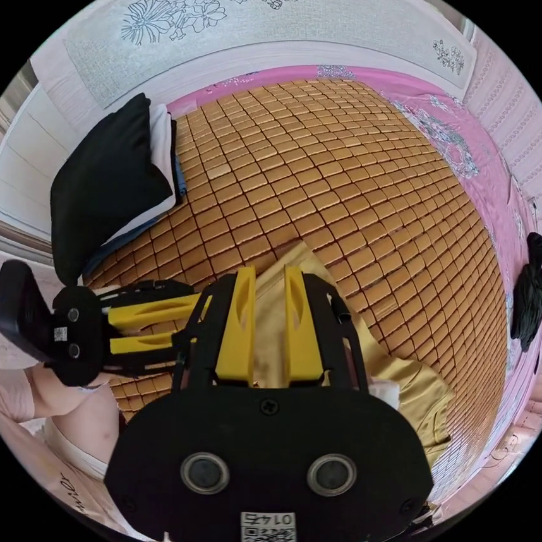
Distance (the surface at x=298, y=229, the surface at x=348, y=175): 0.13 m.
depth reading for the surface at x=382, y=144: 0.25 m.
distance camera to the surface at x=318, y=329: 0.07 m.
